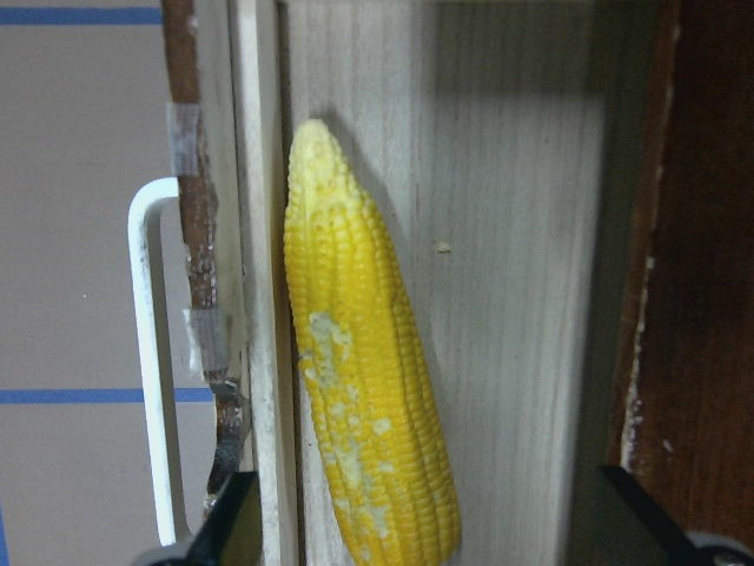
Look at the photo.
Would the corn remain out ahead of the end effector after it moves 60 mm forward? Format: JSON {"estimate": false}
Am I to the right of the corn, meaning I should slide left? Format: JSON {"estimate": true}
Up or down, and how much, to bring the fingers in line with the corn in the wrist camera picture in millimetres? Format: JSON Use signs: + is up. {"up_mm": 28}
